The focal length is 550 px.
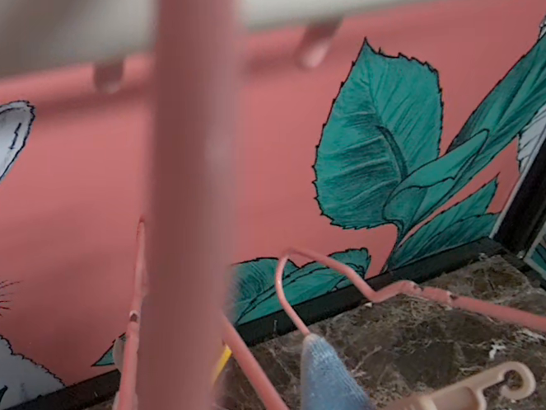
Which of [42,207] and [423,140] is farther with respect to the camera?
[423,140]

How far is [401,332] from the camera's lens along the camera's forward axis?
633 millimetres

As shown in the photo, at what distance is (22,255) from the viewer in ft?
1.338

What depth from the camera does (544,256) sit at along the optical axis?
2.710 ft

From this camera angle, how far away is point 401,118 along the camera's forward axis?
1.946 ft

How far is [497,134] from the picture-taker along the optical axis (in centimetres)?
69.5

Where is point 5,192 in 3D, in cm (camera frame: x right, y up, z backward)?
(-19.4, 0.9, -37.1)

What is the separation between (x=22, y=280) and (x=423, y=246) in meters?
0.490

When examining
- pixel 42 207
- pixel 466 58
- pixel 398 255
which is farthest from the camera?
pixel 398 255

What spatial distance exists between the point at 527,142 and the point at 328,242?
0.254 metres

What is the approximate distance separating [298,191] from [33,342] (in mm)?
284

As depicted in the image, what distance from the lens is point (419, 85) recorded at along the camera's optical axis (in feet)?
1.908

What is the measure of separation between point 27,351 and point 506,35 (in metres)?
0.521

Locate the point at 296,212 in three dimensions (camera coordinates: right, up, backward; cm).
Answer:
(1.6, -0.7, -58.0)

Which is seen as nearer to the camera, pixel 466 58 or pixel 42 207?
pixel 42 207

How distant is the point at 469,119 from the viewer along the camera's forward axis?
0.652 m

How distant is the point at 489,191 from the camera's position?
2.478 ft

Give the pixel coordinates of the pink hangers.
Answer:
[170, 172]
